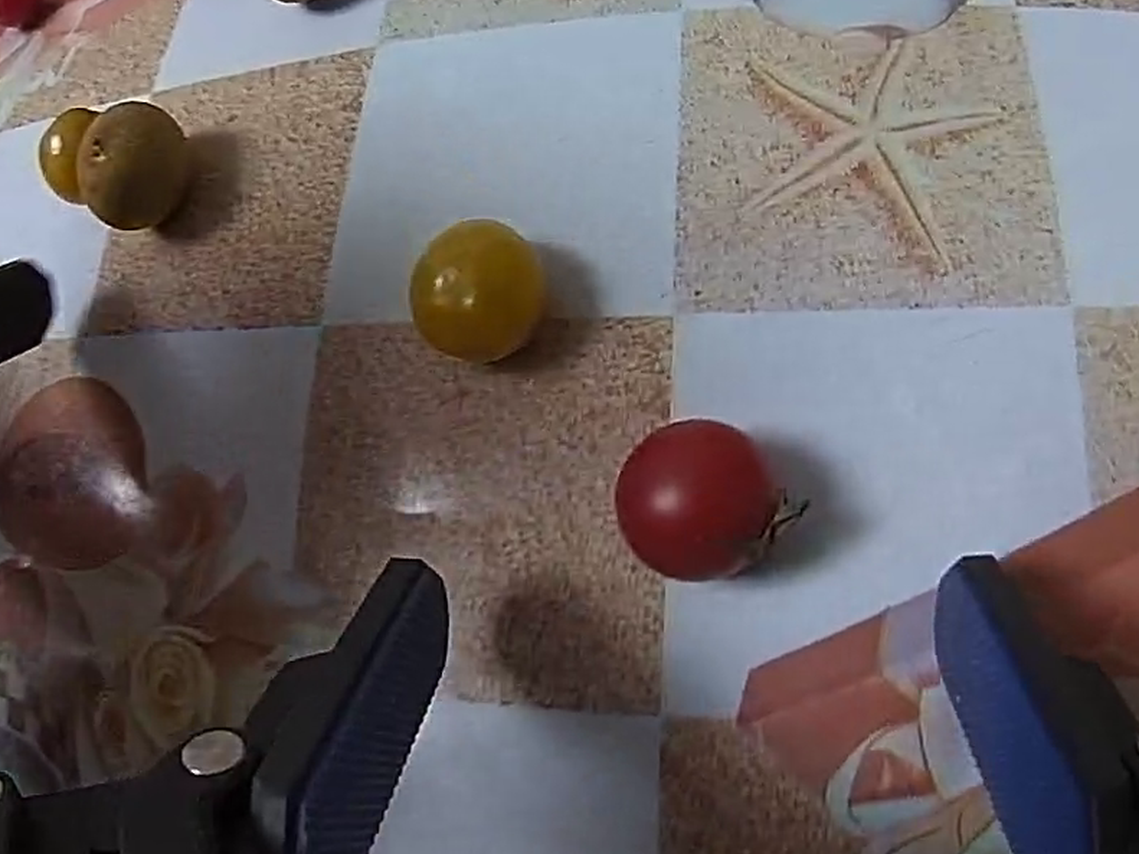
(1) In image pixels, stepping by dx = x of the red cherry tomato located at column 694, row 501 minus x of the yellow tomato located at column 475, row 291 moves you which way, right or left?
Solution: Right.
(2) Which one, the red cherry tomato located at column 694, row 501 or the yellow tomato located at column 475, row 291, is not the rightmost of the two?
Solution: The yellow tomato.
